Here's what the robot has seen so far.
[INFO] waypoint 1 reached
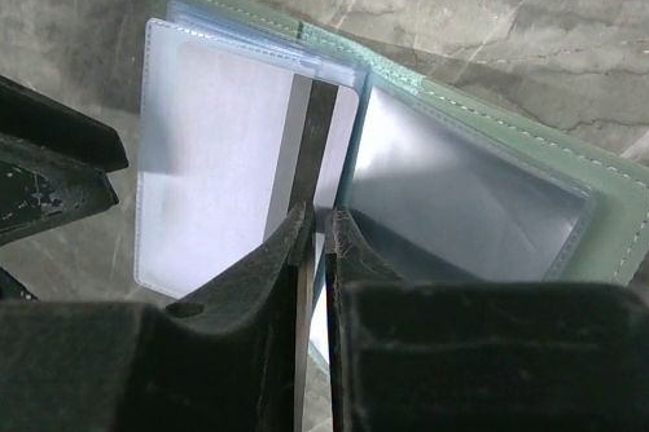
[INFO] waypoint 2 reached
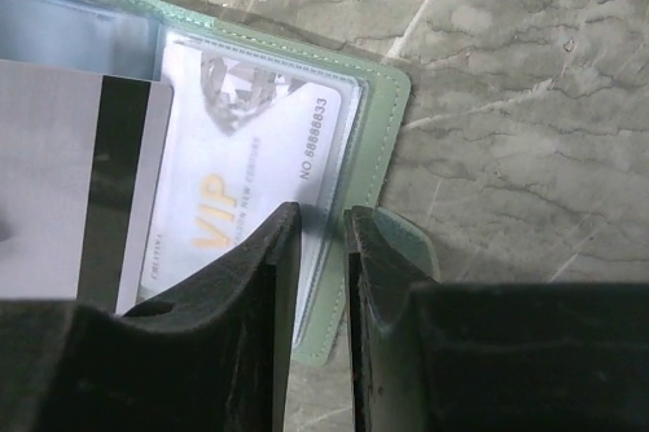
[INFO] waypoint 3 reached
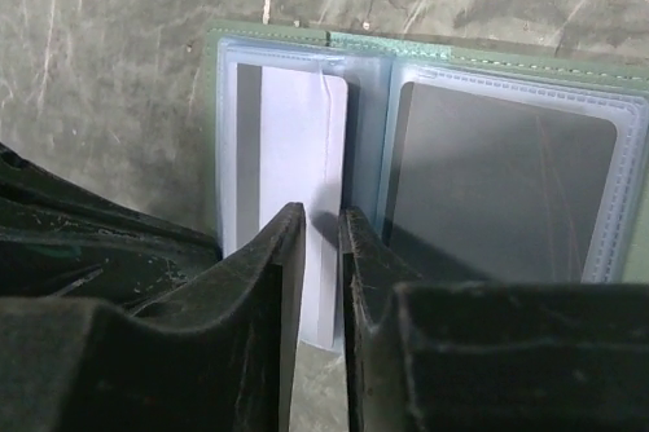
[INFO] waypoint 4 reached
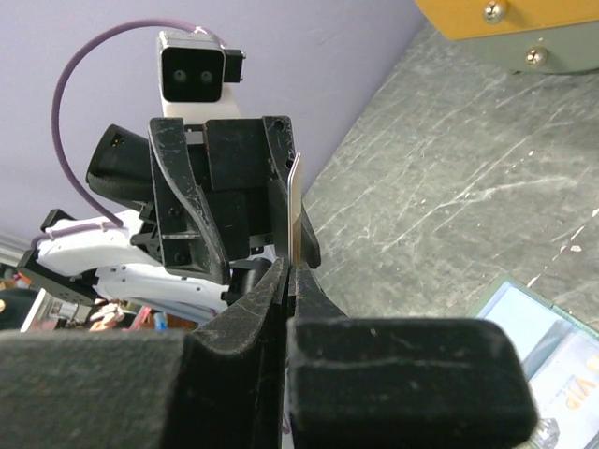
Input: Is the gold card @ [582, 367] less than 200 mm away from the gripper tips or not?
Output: nope
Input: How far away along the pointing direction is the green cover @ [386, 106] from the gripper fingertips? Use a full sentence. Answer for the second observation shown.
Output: The forward offset of the green cover @ [386, 106] from the gripper's fingertips along the tool axis is 20 mm.
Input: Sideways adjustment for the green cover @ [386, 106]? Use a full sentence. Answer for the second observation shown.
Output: Measured sideways from the fingers, the position of the green cover @ [386, 106] is 16 mm to the right.
